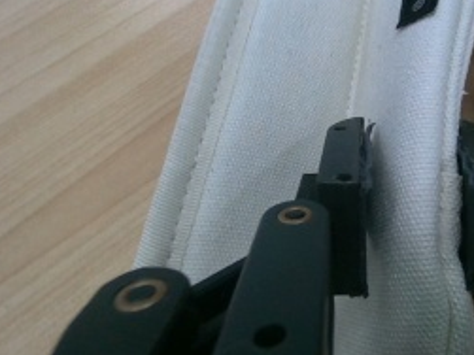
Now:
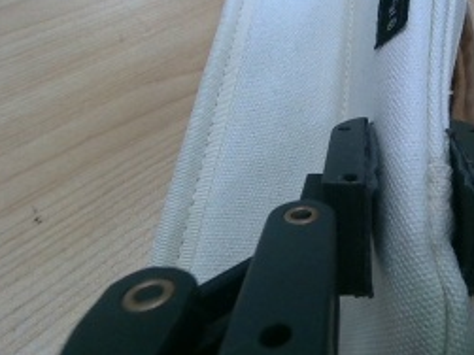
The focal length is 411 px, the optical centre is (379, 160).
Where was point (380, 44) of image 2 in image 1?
moved
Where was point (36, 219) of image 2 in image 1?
out of view
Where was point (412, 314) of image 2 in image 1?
moved
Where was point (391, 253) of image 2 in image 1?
moved
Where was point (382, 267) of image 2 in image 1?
moved
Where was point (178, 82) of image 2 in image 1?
hidden
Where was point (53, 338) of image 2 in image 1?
out of view
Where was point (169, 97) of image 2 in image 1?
hidden
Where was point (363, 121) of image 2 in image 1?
on the gripper
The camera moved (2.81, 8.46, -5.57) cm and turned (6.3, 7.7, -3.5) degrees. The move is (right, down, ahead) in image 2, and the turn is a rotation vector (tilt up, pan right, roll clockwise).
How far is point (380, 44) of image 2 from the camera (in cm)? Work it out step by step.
Same point in image 1: it moved, so can't triangulate
Estimated depth ≈ 12.0 cm
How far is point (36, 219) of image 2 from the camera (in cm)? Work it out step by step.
Same point in image 1: out of view, so can't triangulate
Estimated depth ≈ 13.5 cm
